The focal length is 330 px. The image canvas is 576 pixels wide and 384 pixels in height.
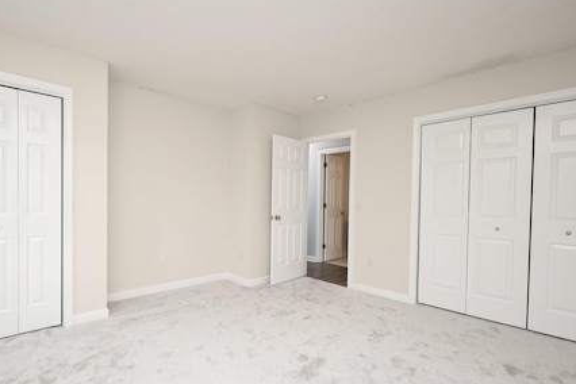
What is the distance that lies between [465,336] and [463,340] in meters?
0.12

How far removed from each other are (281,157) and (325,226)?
2.61 metres

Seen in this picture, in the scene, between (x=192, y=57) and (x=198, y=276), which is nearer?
(x=192, y=57)

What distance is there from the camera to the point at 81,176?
2902mm

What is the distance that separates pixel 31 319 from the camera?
2614 mm

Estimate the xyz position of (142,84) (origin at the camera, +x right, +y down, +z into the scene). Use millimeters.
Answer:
(-1728, -1252, 3762)

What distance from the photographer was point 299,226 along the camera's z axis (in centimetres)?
507

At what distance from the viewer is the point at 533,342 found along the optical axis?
3.03 meters

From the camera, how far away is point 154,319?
3065 mm

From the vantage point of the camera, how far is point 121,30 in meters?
2.54

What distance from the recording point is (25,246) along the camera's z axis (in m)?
2.59

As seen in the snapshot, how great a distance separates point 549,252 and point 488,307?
0.77 meters

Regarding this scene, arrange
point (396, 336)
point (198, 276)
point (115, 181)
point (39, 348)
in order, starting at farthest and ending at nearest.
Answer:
point (198, 276)
point (115, 181)
point (396, 336)
point (39, 348)

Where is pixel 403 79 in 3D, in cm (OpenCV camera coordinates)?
(121, -120, 377)

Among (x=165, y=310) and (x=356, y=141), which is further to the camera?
(x=356, y=141)

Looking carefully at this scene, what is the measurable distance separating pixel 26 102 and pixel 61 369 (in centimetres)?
219

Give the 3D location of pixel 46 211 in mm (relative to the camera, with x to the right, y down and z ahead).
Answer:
(-2176, 179, 2723)

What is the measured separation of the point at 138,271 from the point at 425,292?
3428 mm

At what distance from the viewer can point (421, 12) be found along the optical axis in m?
2.47

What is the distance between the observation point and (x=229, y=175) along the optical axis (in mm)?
4883

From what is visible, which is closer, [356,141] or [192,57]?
[192,57]

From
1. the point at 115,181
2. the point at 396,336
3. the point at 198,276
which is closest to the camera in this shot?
the point at 396,336

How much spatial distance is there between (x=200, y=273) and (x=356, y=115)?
3.06 m
